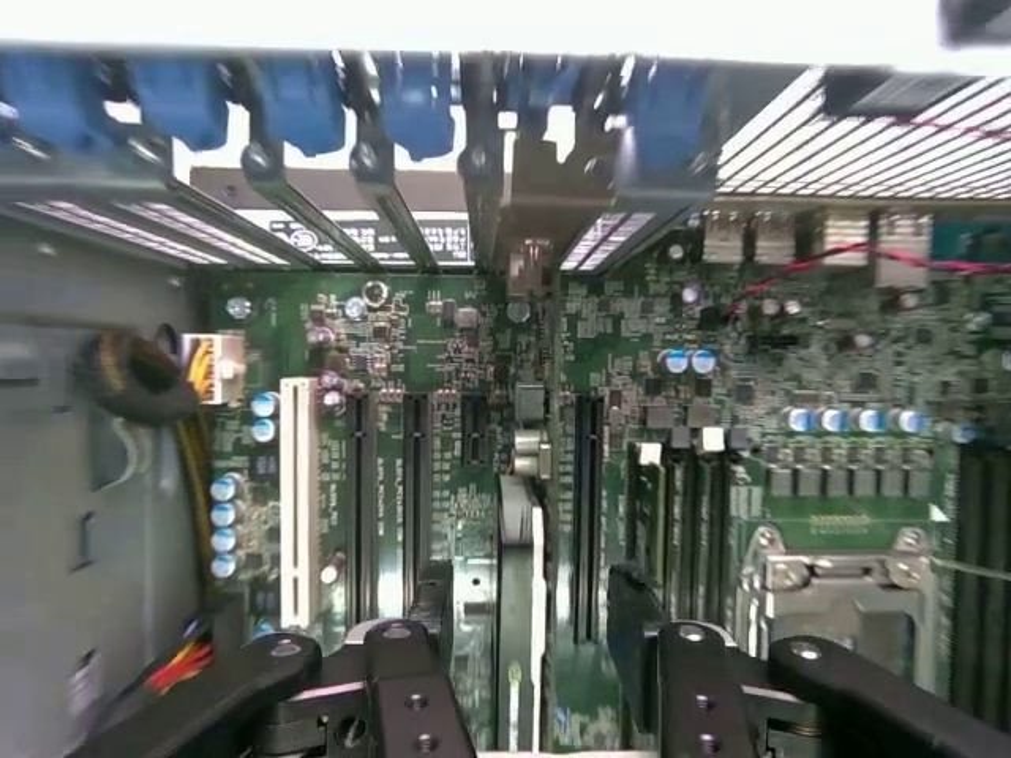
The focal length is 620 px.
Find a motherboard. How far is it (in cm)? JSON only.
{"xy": [760, 430], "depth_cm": 22.8}
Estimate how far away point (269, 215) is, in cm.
14.5
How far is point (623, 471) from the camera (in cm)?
22.7
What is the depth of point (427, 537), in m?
0.226
